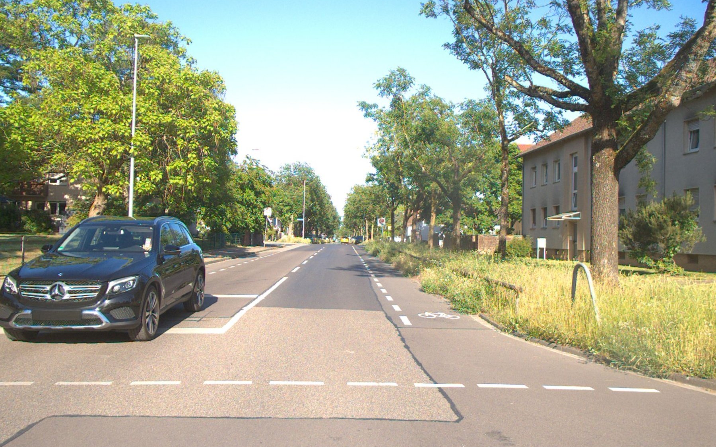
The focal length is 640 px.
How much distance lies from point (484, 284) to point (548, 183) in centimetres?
3133

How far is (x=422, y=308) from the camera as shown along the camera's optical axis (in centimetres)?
1254

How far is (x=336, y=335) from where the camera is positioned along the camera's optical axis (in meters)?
8.86

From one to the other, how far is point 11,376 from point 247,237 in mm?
52192

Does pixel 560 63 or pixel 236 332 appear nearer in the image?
pixel 236 332

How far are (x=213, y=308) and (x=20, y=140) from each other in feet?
63.9

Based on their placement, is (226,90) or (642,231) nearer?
(642,231)

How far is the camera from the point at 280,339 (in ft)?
28.0

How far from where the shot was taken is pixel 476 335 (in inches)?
369

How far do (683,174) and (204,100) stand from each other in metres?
20.4

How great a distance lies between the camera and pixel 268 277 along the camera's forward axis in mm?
19777

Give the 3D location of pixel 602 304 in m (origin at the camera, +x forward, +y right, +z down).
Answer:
(8.79, 3.35, 1.05)

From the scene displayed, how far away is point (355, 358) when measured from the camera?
7.42 m

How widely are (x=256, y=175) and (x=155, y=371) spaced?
49.3 meters

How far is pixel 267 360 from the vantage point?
23.6 feet

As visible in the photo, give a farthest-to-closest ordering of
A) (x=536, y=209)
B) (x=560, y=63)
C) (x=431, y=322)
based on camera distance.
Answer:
(x=536, y=209) → (x=560, y=63) → (x=431, y=322)

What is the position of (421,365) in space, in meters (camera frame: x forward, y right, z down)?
(7.11, 0.70, 1.50)

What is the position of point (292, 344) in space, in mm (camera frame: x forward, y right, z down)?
(8220, -844, 1479)

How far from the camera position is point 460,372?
692 centimetres

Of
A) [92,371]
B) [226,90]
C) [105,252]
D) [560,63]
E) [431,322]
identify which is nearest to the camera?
[92,371]

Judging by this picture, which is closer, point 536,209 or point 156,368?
point 156,368

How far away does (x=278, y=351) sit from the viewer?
771 centimetres

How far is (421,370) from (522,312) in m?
3.84
